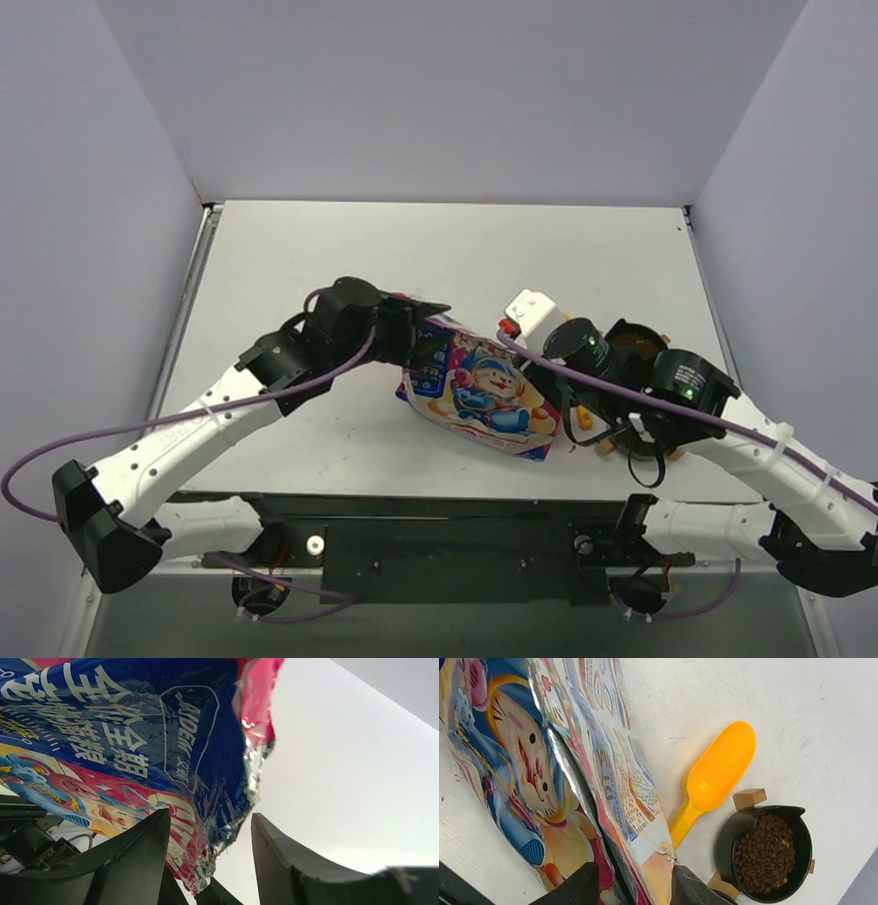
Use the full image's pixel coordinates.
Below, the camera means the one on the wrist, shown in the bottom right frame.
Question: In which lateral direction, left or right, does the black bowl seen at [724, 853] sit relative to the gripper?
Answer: Right.

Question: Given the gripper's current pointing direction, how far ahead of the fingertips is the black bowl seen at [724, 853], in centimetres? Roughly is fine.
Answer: About 17 cm.

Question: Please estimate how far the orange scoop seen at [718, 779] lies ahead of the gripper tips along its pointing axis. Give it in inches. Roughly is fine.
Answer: Around 9 in forward.

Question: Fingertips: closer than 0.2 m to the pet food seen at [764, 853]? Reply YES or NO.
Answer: NO

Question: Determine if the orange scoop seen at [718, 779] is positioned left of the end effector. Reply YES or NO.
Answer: NO

